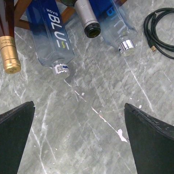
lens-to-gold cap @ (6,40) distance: 27.5 centimeters
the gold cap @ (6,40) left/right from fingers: 13.5 centimeters to the left
